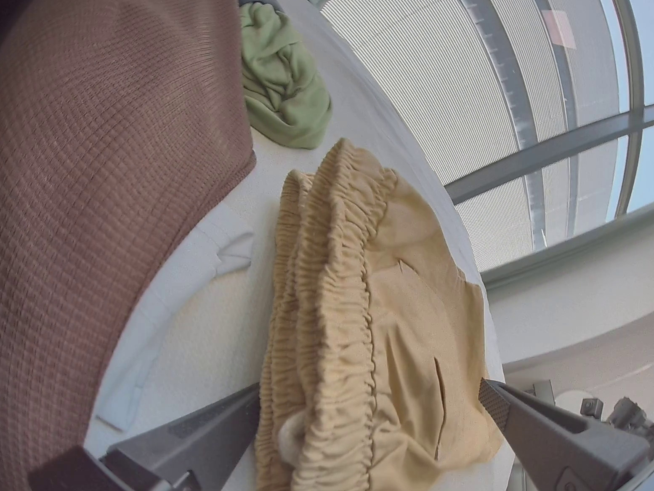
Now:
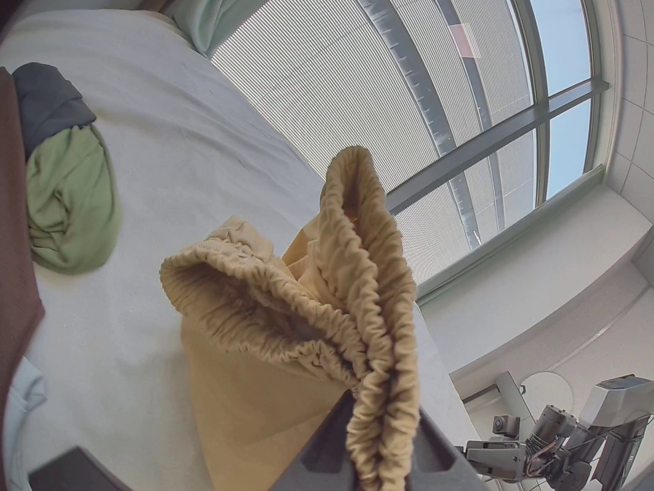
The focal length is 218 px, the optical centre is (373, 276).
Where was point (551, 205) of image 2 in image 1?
[627, 221]
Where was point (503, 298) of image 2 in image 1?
[565, 303]
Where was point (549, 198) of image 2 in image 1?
[629, 211]
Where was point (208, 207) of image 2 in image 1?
[371, 140]
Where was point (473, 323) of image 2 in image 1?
[529, 321]
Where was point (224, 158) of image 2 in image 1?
[367, 102]
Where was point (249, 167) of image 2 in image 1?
[382, 117]
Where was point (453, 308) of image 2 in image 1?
[513, 301]
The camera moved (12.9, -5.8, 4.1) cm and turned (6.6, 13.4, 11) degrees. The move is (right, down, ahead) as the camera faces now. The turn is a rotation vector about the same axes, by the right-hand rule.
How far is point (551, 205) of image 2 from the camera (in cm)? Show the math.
In image 1: (627, 221)
Lens distortion: too large to triangulate
Estimated depth ~ 176.4 cm
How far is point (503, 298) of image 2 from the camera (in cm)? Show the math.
In image 1: (565, 303)
Lens distortion: too large to triangulate
Estimated depth ~ 185.5 cm
